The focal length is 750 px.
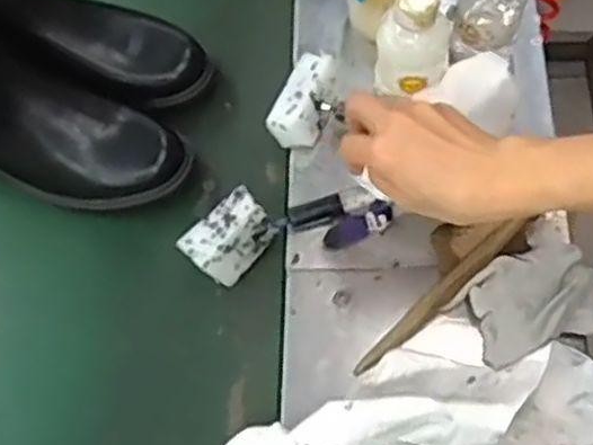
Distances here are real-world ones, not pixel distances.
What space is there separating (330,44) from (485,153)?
27.7 cm

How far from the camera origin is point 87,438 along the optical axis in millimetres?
640

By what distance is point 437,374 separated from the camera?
554 millimetres

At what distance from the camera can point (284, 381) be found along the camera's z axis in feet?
1.931

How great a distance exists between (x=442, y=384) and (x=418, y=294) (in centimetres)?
7.5

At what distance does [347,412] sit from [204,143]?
28.6 centimetres

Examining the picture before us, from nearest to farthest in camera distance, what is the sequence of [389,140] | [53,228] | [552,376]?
[389,140] < [552,376] < [53,228]

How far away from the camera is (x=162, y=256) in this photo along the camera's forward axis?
26.03 inches

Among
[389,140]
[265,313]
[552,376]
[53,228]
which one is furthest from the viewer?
[53,228]

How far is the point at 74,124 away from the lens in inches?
25.96

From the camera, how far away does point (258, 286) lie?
0.629m

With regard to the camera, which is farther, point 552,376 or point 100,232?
point 100,232

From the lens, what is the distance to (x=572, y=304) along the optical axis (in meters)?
0.541

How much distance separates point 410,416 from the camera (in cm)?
50.7

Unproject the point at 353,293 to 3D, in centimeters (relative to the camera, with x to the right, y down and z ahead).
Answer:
(4.6, 5.6, 60.2)

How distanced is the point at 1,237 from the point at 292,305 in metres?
0.270

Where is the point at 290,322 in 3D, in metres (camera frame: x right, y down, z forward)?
(-0.003, 0.077, 0.600)

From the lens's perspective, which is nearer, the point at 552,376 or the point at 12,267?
the point at 552,376

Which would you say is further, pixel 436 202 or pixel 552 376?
pixel 552 376

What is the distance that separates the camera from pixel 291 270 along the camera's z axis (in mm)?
612

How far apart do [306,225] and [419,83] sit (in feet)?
0.490

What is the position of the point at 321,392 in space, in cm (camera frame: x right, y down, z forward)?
(2.1, 12.5, 57.8)

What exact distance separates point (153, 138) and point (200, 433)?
245 mm
